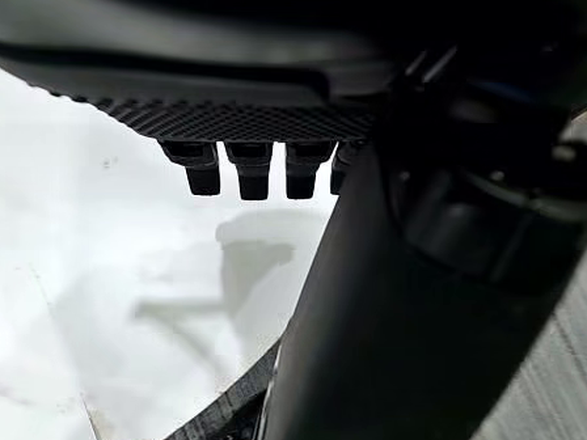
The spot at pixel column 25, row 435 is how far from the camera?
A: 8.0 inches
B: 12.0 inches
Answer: A: 8.0 inches
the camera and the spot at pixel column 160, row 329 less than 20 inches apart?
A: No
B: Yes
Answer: B: Yes
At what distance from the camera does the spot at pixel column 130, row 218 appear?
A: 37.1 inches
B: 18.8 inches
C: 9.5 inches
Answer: C: 9.5 inches
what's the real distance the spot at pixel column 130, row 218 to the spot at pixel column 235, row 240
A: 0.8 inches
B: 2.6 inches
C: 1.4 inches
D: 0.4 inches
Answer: B: 2.6 inches
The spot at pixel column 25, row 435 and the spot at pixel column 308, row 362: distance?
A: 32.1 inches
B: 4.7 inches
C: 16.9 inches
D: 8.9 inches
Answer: D: 8.9 inches
